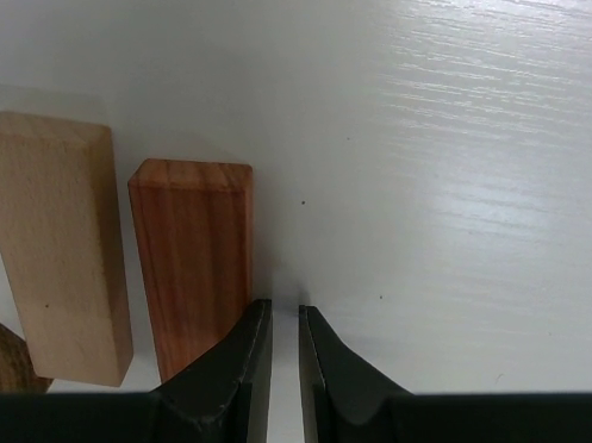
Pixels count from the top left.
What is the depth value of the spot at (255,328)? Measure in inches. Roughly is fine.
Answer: Around 4 inches
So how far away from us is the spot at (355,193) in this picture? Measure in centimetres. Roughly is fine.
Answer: Around 13 centimetres
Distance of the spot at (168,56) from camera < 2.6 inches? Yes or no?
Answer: No
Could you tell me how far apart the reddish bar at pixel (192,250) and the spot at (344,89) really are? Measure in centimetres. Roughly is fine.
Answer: Around 6 centimetres
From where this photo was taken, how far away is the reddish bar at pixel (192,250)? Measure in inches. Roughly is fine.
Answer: Around 5 inches
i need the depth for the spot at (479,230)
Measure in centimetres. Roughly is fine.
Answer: Around 13 centimetres
